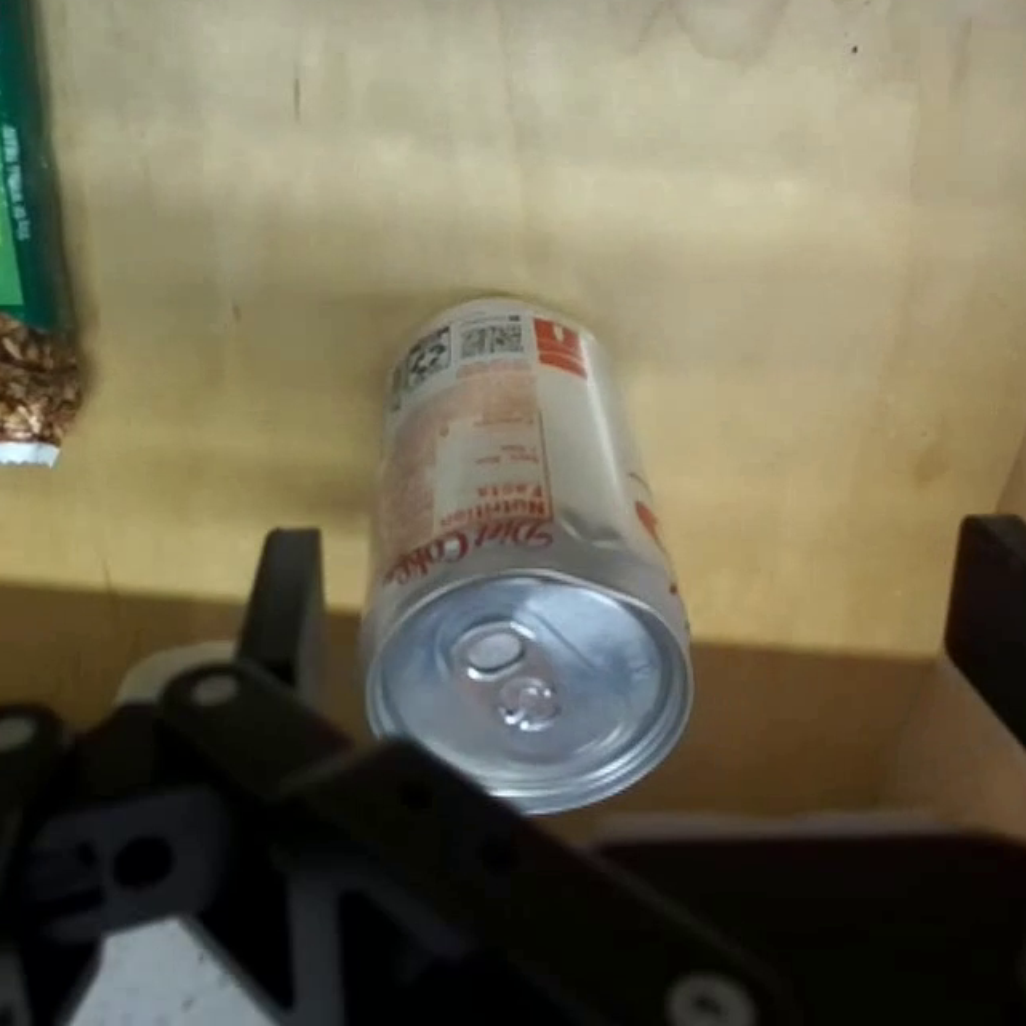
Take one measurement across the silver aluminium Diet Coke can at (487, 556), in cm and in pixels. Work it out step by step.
True size ≈ 5.0 cm
Opposite edges: (372, 556), (668, 556)
Size in pixels = 668 − 372 = 296 px
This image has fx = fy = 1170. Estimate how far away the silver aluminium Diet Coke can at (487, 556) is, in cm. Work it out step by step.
Distance = focal length × true size / size in pixels = 1170 × 5.0 / 296 = 19.8 cm
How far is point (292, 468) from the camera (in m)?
0.286
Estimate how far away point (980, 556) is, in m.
0.153
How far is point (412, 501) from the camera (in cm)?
20.9
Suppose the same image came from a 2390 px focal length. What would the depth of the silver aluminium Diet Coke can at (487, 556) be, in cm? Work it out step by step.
Distance = focal length × true size / size in pixels = 2390 × 5.0 / 296 = 40.4 cm
